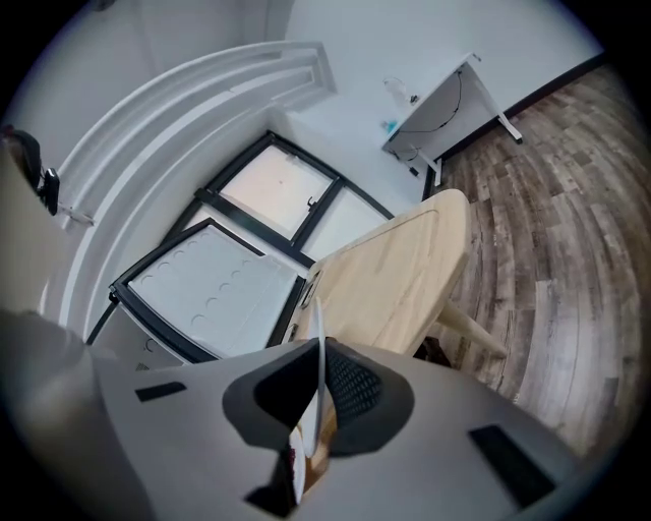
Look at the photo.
**Question:** Give me the range from the camera to point (282,155). [m] A rough figure will do.
**Answer:** 1.2 m

**Question:** Is point (251,174) nearer the camera than point (313,168), or is it the reverse?
**Answer:** Point (251,174)

**Question:** Point (395,290) vs point (337,130): is the first one nearer the camera? True or false?
**Answer:** True

**Question:** How far apart are point (380,195) and point (313,168) in real space, point to point, in m? A rough figure will do.
**Answer:** 0.7 m

